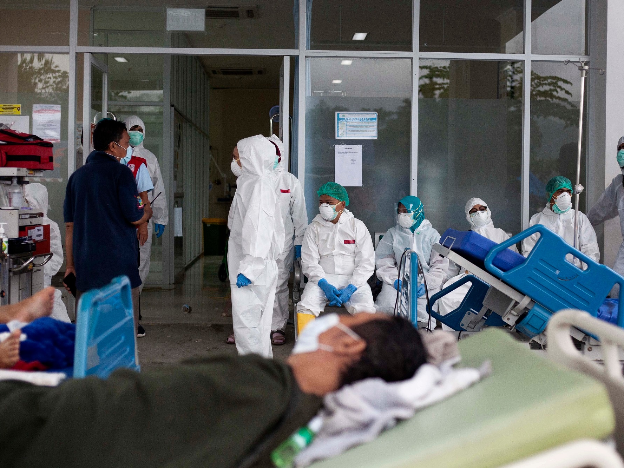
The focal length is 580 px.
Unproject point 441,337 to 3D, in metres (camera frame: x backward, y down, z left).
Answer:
(-1.69, 0.30, -0.38)

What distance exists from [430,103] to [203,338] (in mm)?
2828

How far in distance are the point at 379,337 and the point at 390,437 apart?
0.28m

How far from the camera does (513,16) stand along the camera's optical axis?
5.11 meters

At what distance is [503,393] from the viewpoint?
1.40 meters

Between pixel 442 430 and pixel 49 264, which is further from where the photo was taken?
pixel 49 264

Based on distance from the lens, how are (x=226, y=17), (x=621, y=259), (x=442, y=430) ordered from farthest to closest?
(x=226, y=17)
(x=621, y=259)
(x=442, y=430)

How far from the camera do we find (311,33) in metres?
5.08

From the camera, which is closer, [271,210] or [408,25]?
[271,210]

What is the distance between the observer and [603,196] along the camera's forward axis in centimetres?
478

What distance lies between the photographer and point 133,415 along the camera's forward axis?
1373mm

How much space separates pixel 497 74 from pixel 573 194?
49.3 inches

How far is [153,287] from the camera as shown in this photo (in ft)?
24.3

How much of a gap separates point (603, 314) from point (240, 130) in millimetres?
10230

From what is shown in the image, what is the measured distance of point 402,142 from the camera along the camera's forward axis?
5.09 meters

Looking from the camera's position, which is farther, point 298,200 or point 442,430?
point 298,200

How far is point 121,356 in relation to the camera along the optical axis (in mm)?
2225

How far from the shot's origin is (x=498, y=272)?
300 centimetres

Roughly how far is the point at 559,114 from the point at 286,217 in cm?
260

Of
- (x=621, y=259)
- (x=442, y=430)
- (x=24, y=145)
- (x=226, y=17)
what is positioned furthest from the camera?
(x=226, y=17)

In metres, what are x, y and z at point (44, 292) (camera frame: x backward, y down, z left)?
(-2.34, 0.24, 1.08)

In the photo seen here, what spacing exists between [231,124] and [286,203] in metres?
8.23

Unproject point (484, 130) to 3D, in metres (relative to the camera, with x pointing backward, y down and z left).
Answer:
(-5.11, -0.92, -1.53)
